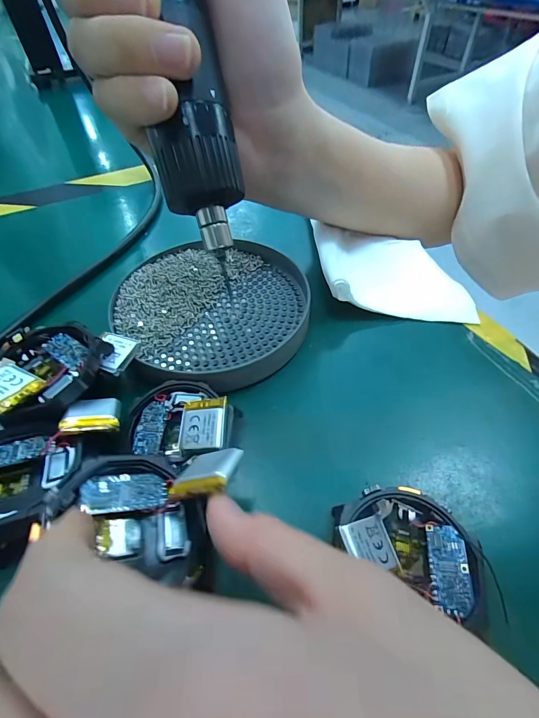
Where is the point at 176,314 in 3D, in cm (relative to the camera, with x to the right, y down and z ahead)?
(-5.4, -2.6, 20.7)

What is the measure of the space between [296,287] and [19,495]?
0.567 feet

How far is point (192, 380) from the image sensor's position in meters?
0.171

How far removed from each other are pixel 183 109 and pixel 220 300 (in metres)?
0.105

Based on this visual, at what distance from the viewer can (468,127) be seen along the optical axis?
0.242 meters

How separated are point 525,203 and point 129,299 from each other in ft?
0.864

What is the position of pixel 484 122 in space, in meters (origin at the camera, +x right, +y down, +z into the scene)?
(0.144, -0.158, 0.236)

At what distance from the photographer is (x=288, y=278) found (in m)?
0.230

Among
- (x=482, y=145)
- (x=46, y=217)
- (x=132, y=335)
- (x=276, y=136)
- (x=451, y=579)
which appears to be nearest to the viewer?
(x=451, y=579)

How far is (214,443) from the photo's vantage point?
149 millimetres

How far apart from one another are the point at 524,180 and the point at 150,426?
27.4 centimetres

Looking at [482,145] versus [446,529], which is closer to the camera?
[446,529]

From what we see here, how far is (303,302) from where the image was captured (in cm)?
21.5

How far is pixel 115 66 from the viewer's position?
12.1cm

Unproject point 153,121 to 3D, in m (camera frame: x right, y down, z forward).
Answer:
(-0.042, -0.085, 0.127)

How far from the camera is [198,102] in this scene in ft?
0.420

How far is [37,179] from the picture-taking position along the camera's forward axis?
2.582 feet

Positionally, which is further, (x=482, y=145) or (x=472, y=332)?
(x=482, y=145)

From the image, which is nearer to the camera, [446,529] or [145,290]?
[446,529]

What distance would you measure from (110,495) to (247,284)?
0.149 metres

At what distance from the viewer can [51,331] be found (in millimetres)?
173

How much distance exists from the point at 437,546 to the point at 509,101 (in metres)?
0.270

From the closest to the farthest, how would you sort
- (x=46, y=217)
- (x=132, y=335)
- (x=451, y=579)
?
(x=451, y=579)
(x=132, y=335)
(x=46, y=217)
